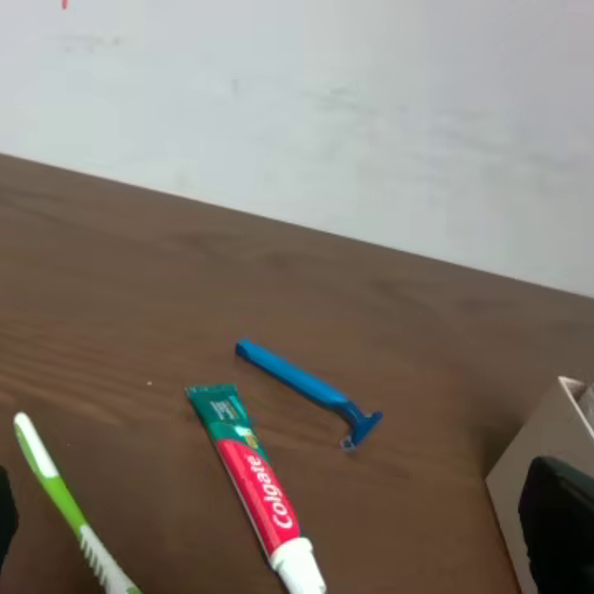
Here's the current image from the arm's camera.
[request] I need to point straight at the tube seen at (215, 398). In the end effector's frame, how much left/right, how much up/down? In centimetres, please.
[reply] left 2.4 centimetres; down 13.1 centimetres
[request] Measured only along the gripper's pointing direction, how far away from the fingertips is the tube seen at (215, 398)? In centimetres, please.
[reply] about 20.2 centimetres
